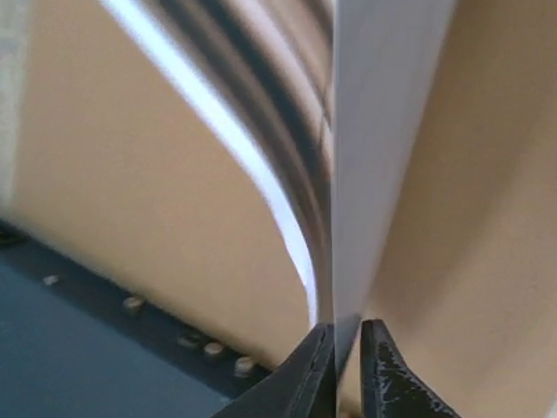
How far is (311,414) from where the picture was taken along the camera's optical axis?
0.09 meters

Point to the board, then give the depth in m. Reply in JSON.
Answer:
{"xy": [535, 170], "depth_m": 0.267}

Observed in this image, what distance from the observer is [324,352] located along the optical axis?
0.381 feet

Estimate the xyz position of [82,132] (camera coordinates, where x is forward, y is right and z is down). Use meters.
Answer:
(0.433, -0.129, -0.051)

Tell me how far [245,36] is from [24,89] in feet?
0.67

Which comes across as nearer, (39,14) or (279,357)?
(279,357)

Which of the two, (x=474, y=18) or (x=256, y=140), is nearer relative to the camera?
(x=474, y=18)

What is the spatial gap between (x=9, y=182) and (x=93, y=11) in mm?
157

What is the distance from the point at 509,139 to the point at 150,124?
226 millimetres

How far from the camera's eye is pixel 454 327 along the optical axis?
30.4 centimetres

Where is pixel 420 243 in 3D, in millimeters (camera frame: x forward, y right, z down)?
(307, 75, 18)

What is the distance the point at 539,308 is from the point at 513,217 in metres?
0.05

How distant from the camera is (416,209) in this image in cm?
30.5

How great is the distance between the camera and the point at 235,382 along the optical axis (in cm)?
36.0

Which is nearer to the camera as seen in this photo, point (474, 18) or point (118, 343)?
point (474, 18)

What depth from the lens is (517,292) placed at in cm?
28.2

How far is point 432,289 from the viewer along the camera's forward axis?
307 millimetres

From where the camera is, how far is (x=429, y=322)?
31.2 centimetres
